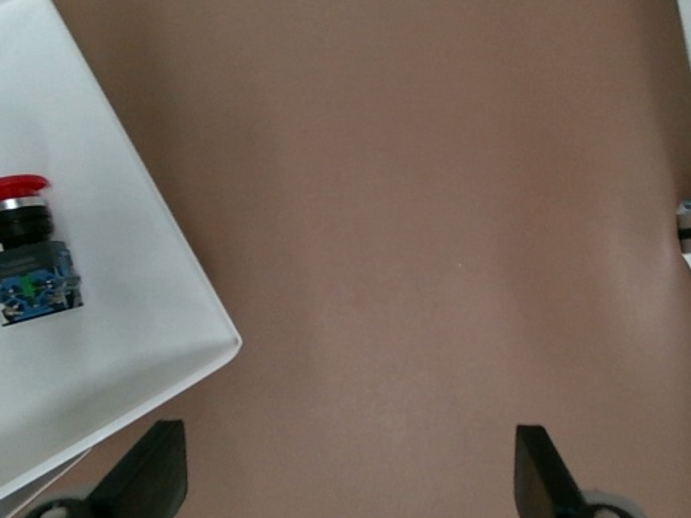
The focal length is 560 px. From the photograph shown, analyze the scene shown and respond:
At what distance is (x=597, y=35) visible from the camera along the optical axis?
1.742 ft

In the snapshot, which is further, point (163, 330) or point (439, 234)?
point (439, 234)

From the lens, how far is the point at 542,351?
51.1cm

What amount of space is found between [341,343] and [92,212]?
0.235 metres

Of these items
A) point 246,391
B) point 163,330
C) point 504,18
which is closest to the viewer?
point 163,330

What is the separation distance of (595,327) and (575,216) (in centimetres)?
10.6

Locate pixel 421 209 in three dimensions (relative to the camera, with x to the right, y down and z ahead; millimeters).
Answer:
(70, -45, 509)

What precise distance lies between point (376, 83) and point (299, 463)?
0.344 m

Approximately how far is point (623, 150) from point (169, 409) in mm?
481

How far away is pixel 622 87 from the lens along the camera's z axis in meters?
0.531

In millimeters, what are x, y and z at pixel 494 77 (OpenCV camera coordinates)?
(142, -174, 521)

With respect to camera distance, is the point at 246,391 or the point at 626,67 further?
the point at 626,67

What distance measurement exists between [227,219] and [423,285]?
18.2cm

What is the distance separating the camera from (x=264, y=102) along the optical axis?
502mm

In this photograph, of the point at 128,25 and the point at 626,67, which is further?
the point at 626,67

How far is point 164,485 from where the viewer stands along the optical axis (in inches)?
5.61

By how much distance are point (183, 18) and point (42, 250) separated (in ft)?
0.916

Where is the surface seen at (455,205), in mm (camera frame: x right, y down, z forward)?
(101, -50, 511)

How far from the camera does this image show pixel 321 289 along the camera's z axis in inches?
19.62

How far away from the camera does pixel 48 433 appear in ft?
1.061

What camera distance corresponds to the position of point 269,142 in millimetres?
501

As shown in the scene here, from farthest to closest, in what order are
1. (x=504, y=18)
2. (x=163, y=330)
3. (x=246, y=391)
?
(x=504, y=18) → (x=246, y=391) → (x=163, y=330)

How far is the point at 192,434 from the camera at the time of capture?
19.09 inches
